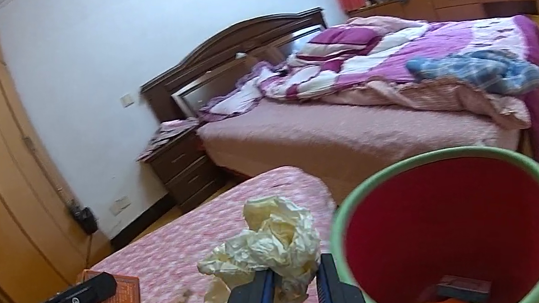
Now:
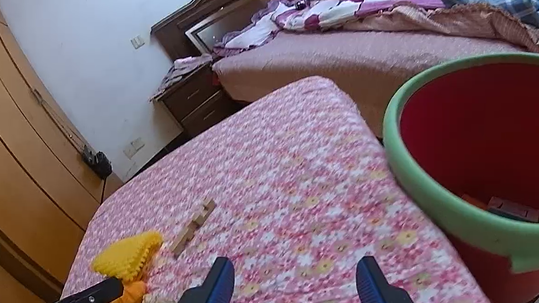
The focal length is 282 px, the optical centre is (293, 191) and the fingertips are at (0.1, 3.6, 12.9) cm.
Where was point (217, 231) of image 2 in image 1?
out of view
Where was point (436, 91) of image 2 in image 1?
[390, 189]
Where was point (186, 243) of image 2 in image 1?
out of view
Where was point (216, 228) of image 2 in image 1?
out of view
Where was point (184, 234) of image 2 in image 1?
out of view
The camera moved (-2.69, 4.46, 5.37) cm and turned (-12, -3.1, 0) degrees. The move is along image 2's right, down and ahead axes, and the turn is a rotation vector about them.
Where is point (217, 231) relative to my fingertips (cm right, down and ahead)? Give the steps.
Match in image 1: out of view, so can't triangulate
Depth ≈ 27.9 cm
Right of the camera ≈ -7.8 cm
Down from the camera ≈ 4.1 cm
Offset = (right, down, depth) - fingertips = (-7.8, 4.1, 27.9) - (0.1, 3.6, 12.9) = (-7.9, 0.5, 15.0) cm
If I closed now, would that point be between the fingertips? no
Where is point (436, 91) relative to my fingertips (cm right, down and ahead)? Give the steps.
Match in image 1: (390, 189)
Lens distortion: too large to triangulate
Depth ≈ 27.4 cm
Right of the camera ≈ 16.1 cm
Down from the camera ≈ -11.3 cm
Offset = (right, down, depth) - fingertips = (16.1, -11.3, 27.4) - (0.1, 3.6, 12.9) = (16.0, -14.9, 14.5) cm
If I closed now, would that point be between the fingertips? no
